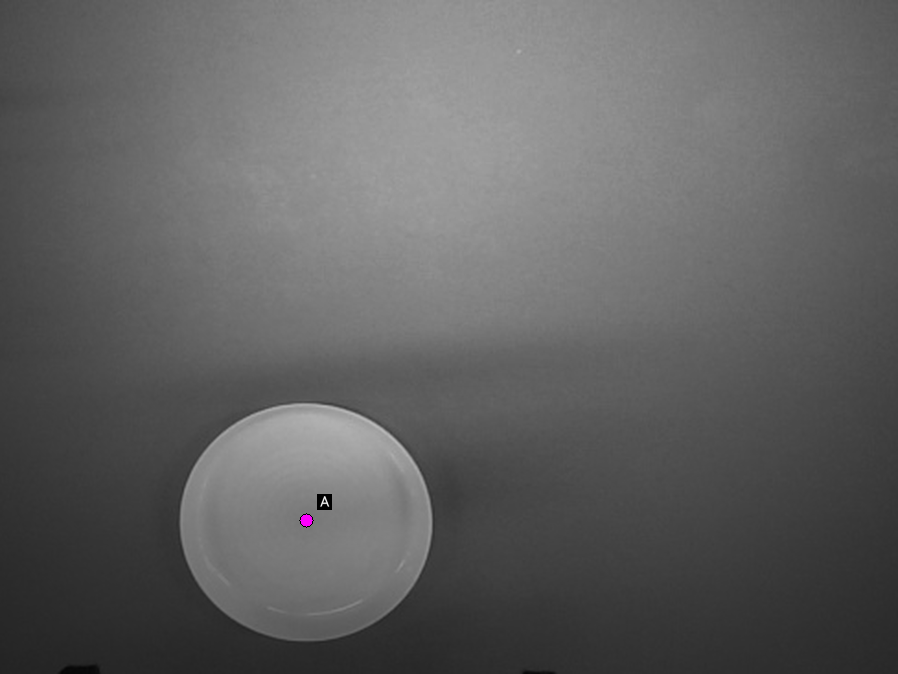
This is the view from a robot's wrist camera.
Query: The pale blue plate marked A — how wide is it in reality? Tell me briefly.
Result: About 19.0 cm.
